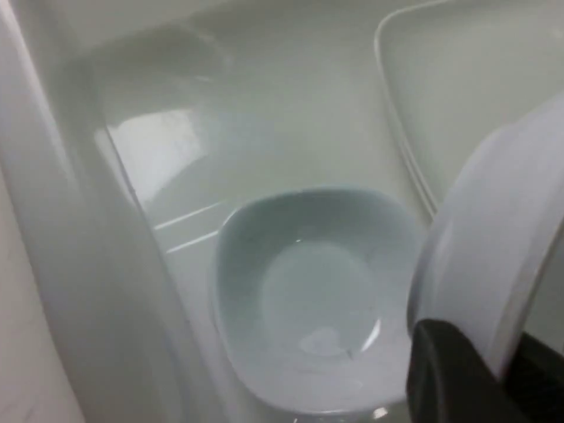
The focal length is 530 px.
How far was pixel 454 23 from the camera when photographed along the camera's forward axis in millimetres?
419

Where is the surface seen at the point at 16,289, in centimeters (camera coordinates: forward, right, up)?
(34.1, -17.2, -5.1)

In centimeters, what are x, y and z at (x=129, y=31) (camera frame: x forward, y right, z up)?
(42.6, -12.1, 14.3)

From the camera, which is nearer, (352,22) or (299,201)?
(299,201)

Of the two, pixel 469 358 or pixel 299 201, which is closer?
pixel 469 358

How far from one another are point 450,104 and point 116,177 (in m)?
0.25

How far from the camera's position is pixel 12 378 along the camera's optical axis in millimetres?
320

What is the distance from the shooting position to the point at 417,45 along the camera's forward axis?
40.7cm

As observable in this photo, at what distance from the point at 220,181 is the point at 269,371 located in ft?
0.48

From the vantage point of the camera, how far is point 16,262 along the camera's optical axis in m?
0.35

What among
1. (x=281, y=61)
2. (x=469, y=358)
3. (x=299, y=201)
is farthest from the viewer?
(x=281, y=61)

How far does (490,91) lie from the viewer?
1.324 ft

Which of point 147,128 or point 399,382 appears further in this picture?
point 147,128

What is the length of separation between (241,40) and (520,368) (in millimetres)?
379

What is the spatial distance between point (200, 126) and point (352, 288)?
0.548ft

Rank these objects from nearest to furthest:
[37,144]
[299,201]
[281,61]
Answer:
[37,144] → [299,201] → [281,61]

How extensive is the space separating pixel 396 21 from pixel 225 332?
264 mm

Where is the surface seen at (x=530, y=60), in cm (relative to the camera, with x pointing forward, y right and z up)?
(41.3, 18.8, 11.4)

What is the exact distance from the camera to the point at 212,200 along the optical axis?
0.37 m

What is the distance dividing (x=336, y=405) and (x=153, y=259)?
0.15 meters

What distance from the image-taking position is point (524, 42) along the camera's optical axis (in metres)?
0.42

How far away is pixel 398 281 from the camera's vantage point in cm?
31.6

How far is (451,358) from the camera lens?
9.1 centimetres
